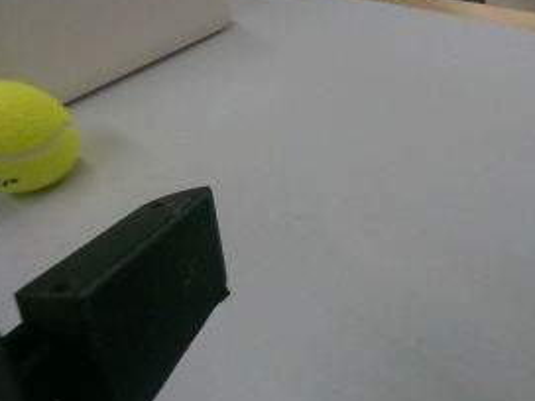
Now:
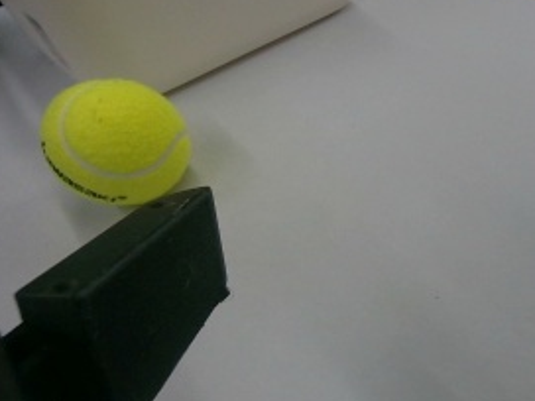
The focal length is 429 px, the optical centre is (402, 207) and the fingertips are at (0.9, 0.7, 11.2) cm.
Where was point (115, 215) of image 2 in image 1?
[8, 200]
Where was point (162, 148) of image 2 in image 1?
[48, 134]
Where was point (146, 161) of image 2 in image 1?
[34, 144]
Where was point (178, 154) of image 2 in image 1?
[66, 141]
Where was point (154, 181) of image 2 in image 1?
[44, 164]
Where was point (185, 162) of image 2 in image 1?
[75, 151]
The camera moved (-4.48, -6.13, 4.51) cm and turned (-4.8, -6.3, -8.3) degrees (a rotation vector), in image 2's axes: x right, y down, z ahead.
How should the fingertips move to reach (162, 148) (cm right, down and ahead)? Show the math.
Same point in image 1: (48, 134)
Lens distortion: small
With the camera's turn undone = (48, 134) rotated by (4.8, 6.3, 8.3) degrees = (130, 59)
Parallax in y = 59 - 148 = -89 px
Pixels from centre = 59 - 207 = -148 px
Depth = (focal length * move down - pixels from centre * move ahead) / parallax = (429 * (-6.13) - (-148) * 4.51) / (-89) = (-2629.77 - (-667.48)) / (-89) = -1962.29 / (-89) = 22.0 cm
Right of the camera = (x - centre x) * depth / focal length = (162 - 402) * 22.0 / 429 = -12.3 cm
Down from the camera = (y - centre y) * depth / focal length = (148 - 207) * 22.0 / 429 = -3.0 cm
From the fingertips = (right, down, depth) - fingertips = (-12.3, -3.0, 22.0) - (0.9, 0.7, 11.2) = (-13.2, -3.7, 10.8) cm
Is that point where the fingertips would close? no
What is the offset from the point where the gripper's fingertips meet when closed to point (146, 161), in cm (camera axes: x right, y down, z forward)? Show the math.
Same point in image 1: (34, 144)
Lens distortion: small
With the camera's turn undone = (34, 144) rotated by (4.8, 6.3, 8.3) degrees = (117, 67)
Parallax in y = 67 - 161 = -94 px
Pixels from centre = 67 - 207 = -140 px
Depth = (focal length * move down - pixels from centre * move ahead) / parallax = (429 * (-6.13) - (-140) * 4.51) / (-94) = (-2629.77 - (-631.4)) / (-94) = -1998.37 / (-94) = 21.3 cm
Right of the camera = (x - centre x) * depth / focal length = (146 - 402) * 21.3 / 429 = -12.7 cm
Down from the camera = (y - centre y) * depth / focal length = (161 - 207) * 21.3 / 429 = -2.3 cm
From the fingertips = (right, down, depth) - fingertips = (-12.7, -2.3, 21.3) - (0.9, 0.7, 11.2) = (-13.6, -3.0, 10.1) cm
Is that point where the fingertips would close? no
